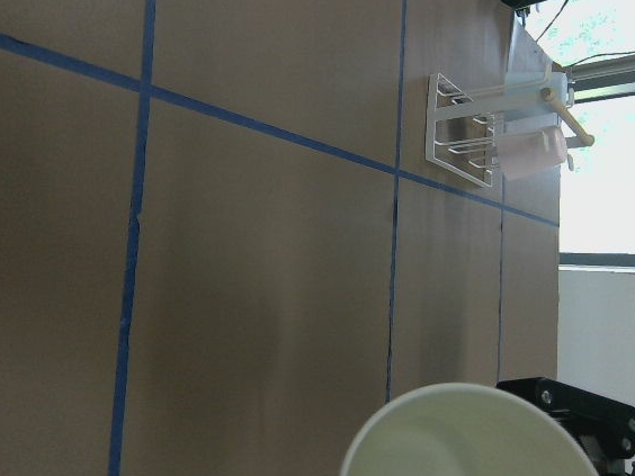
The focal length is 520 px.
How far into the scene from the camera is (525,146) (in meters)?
0.771

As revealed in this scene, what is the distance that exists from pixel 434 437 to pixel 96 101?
320mm

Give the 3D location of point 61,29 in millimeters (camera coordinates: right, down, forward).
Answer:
(-180, -146, 359)

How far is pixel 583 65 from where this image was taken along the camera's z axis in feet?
4.300

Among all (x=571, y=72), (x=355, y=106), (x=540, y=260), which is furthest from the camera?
(x=571, y=72)

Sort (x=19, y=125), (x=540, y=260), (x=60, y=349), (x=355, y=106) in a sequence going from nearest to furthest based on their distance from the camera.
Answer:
(x=19, y=125), (x=60, y=349), (x=355, y=106), (x=540, y=260)

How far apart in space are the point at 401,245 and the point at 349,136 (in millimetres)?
182

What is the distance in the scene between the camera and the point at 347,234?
0.628m

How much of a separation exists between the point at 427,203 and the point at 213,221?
41.2cm

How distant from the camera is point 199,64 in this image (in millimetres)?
455

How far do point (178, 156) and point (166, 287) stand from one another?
0.361 ft

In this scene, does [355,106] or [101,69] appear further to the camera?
[355,106]

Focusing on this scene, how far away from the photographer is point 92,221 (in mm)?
379

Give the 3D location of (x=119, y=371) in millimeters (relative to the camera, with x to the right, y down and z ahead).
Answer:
(-151, 102, 397)

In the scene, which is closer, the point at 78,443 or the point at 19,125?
the point at 19,125

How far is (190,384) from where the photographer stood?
44.9 cm

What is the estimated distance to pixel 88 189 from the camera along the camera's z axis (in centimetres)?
37.6

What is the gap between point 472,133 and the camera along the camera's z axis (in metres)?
0.915

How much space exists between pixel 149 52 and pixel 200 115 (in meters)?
0.067

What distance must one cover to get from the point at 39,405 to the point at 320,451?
33.0cm

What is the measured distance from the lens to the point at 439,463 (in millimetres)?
251

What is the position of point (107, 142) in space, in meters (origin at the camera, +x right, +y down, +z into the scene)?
(-0.158, -0.072, 0.388)

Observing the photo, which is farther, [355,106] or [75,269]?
[355,106]
